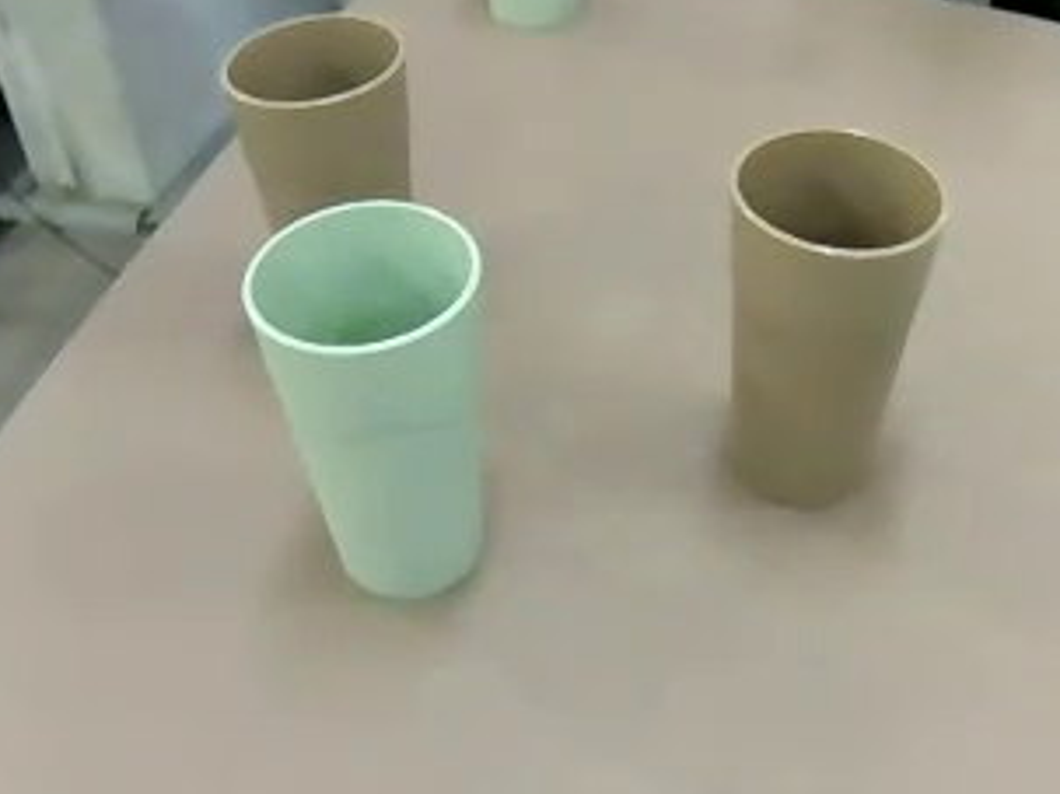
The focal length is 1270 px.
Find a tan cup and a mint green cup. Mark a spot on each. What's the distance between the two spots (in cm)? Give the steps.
Tan cup: pixel (837, 211), depth ≈ 52.1 cm
Mint green cup: pixel (365, 288), depth ≈ 50.8 cm
Gap across the image ≈ 20.6 cm
Depth gap = 52.1 − 50.8 = 1.3 cm
Total distance = √(gap across the image² + depth gap²) = √(20.6² + 1.3²) = 20.6 cm
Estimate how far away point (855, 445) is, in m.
0.541
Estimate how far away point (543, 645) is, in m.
0.543
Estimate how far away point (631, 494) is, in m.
0.591
